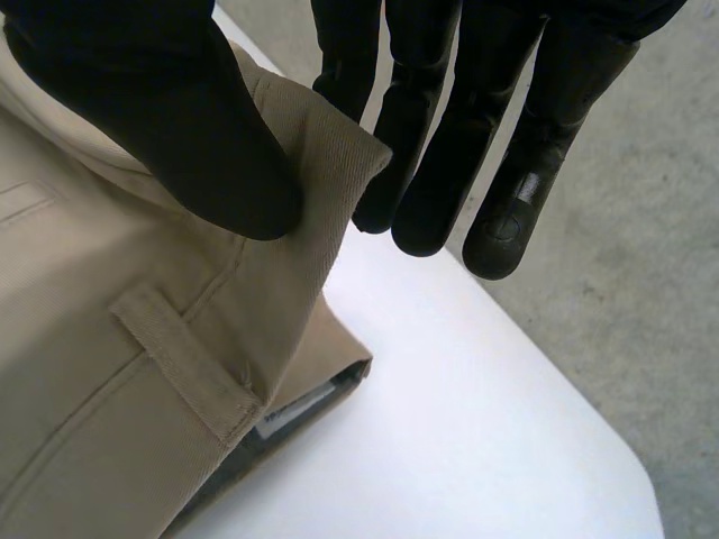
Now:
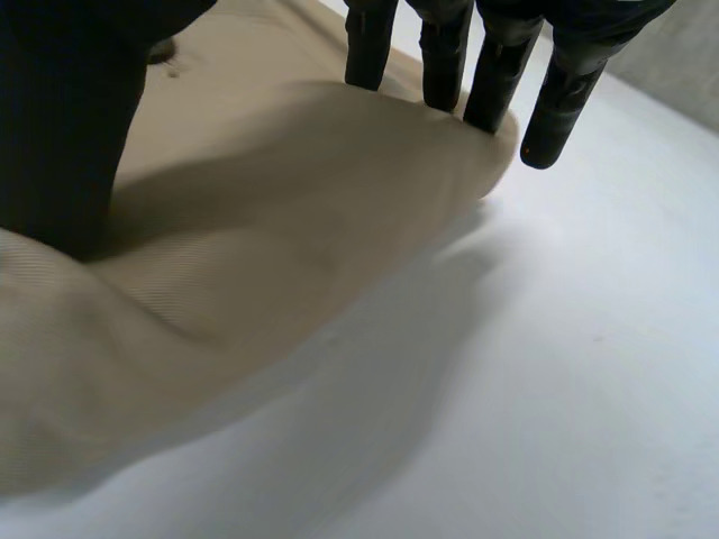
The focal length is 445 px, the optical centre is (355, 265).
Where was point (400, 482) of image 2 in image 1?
out of view
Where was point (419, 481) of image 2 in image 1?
out of view
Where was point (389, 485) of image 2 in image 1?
out of view
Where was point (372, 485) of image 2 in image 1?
out of view
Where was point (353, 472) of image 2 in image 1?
out of view
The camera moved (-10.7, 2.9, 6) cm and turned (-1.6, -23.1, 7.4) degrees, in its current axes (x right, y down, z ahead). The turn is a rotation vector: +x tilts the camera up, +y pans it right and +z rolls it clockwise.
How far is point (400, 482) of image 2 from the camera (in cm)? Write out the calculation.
Same point in image 1: out of view, so can't triangulate
Depth ≈ 21.3 cm
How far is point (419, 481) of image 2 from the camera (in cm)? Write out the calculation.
Same point in image 1: out of view, so can't triangulate
Depth ≈ 21.5 cm
